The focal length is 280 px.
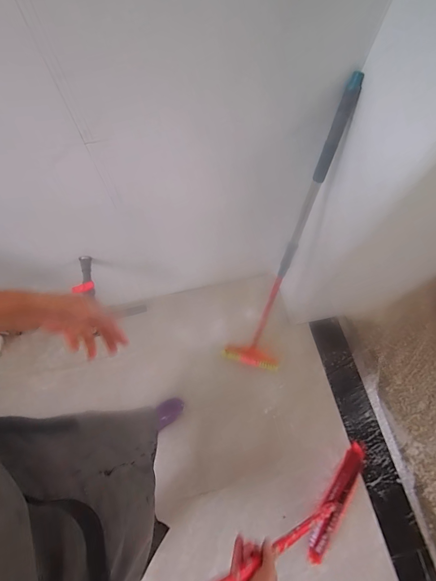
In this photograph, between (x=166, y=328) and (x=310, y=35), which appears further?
(x=166, y=328)

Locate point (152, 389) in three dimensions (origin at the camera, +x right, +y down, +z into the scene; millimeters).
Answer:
(-290, 441, 1260)

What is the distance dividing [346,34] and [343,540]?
1571 mm

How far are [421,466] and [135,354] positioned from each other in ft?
4.21

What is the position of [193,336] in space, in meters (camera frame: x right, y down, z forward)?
(-0.112, 0.210, 1.297)

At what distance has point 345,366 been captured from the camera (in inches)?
51.12

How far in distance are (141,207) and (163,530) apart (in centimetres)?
105.0

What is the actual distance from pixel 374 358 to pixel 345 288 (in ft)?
1.32

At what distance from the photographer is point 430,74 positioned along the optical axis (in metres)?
0.62

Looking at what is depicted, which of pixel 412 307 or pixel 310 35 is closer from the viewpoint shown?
pixel 310 35

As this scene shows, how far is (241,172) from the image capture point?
86.7cm

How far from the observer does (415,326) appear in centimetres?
137.1

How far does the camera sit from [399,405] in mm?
1239

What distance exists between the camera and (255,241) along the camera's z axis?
3.701ft

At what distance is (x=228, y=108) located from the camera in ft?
2.31

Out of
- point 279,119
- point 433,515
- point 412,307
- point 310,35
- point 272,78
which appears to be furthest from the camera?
point 412,307

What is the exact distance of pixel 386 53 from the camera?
582 millimetres

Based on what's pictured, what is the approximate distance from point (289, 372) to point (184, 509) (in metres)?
0.67

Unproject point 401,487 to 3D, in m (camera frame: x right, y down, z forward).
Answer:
(0.733, 0.788, 1.133)

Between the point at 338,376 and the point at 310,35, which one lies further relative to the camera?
the point at 338,376

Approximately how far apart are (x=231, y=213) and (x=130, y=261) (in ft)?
1.39

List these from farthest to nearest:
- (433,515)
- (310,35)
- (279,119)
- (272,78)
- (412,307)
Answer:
(412,307)
(433,515)
(279,119)
(272,78)
(310,35)

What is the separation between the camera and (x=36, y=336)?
4.231ft
